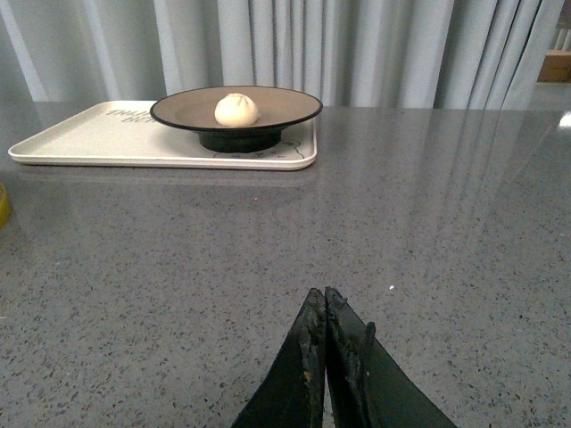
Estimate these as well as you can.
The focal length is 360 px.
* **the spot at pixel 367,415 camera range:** 6.1 centimeters
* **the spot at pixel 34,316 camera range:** 21.9 centimeters
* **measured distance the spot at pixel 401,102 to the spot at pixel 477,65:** 14.1 centimeters
